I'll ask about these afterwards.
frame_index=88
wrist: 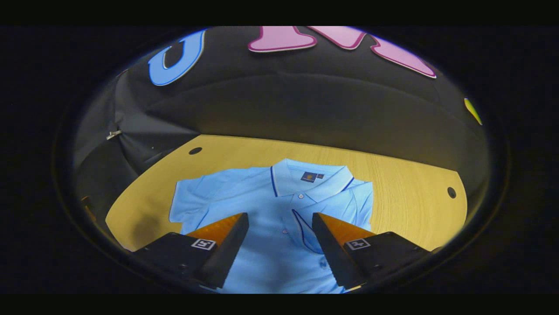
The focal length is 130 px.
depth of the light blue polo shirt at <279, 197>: 0.25 m
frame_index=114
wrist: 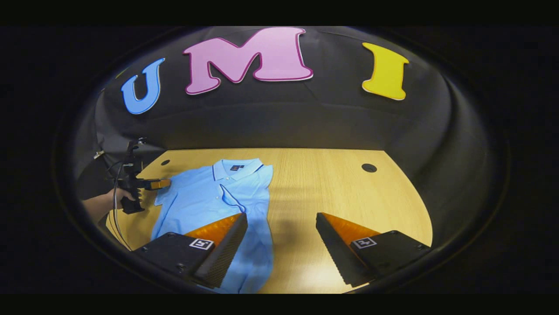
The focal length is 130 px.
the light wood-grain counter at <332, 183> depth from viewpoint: 0.37 m
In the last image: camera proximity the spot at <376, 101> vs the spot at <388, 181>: the spot at <376, 101>
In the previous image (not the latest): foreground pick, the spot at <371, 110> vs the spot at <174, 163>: the spot at <371, 110>
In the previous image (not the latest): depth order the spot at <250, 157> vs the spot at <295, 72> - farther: the spot at <250, 157>
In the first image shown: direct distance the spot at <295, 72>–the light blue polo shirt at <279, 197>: 0.28 m
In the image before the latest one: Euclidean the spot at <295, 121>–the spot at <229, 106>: 0.20 m
